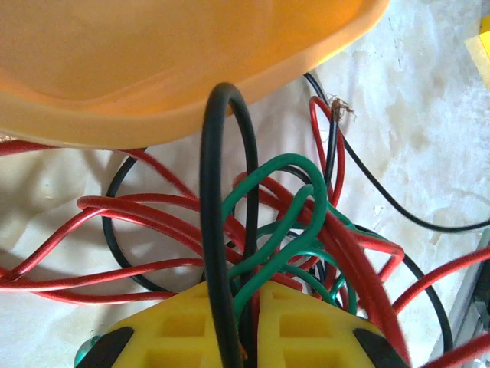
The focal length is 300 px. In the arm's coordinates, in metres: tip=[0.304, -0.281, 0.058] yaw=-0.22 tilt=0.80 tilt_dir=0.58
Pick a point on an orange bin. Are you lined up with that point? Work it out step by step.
Orange bin: pixel (108, 73)
Where the gripper would land if lowered straight down: (182, 273)
Offset right in the image ≈ -0.035 m
Offset up in the image ≈ 0.077 m
Image right, in the arm's axes = (cos(yaw), sin(yaw)) = (cos(-0.22), sin(-0.22)) = (0.976, -0.218)
Image up, in the arm's axes = (-sin(yaw), cos(yaw)) = (0.218, 0.976)
Move = offset right × image right + offset up × image up = -0.035 × (0.976, -0.218) + 0.077 × (0.218, 0.976) = (-0.017, 0.083) m
Goal = tip + move = (0.304, -0.281) + (-0.017, 0.083) = (0.287, -0.198) m
Length of the move = √((-0.017)² + 0.083²) = 0.085 m
Lined up (within 0.02 m)? 0.085 ≥ 0.02, so no
